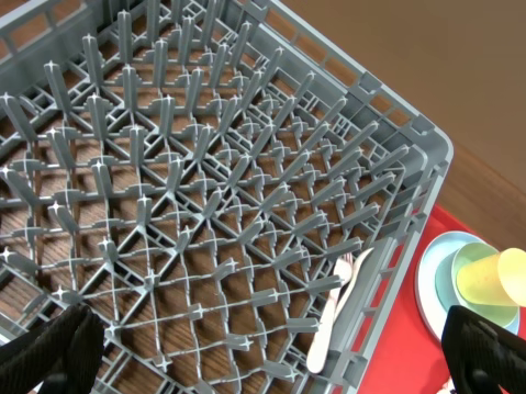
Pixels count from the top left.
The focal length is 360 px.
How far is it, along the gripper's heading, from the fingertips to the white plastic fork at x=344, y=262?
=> 29.8 cm
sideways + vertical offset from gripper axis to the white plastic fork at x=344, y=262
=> right by 9.0 cm; down by 19.9 cm
